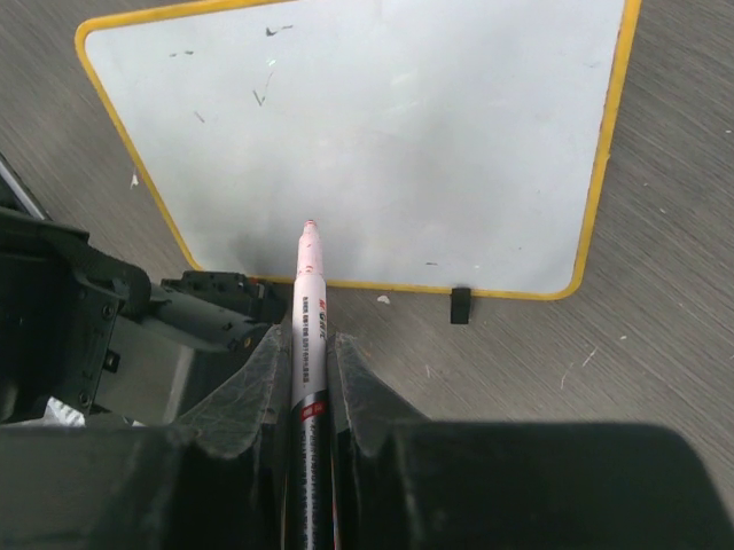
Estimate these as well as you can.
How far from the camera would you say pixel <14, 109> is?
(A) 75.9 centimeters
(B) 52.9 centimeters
B

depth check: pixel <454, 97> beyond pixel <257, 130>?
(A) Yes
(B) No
B

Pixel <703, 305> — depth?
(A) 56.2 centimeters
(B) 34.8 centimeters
B

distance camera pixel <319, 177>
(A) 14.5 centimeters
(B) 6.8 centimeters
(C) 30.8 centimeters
C

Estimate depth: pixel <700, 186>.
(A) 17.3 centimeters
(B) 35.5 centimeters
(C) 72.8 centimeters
B

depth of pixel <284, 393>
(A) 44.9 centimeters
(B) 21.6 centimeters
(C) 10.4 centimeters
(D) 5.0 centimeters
C

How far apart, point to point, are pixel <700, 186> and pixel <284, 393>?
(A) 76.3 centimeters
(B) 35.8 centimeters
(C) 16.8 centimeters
B

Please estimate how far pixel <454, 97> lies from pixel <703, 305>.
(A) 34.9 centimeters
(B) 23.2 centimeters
B

